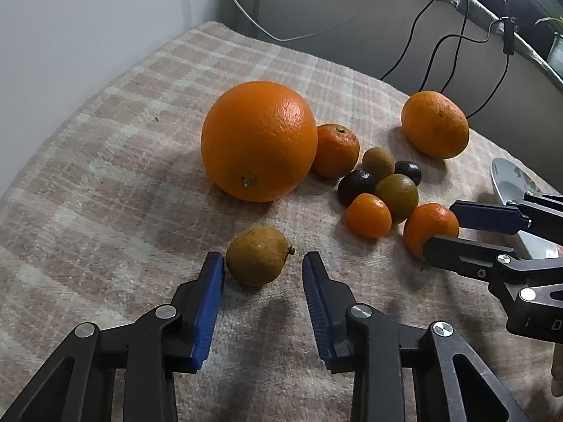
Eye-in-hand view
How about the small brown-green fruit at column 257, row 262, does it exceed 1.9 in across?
no

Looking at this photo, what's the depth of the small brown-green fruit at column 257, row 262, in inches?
4.3 in

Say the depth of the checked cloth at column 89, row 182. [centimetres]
13.8 cm

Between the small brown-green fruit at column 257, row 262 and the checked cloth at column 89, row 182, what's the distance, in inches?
4.3 in

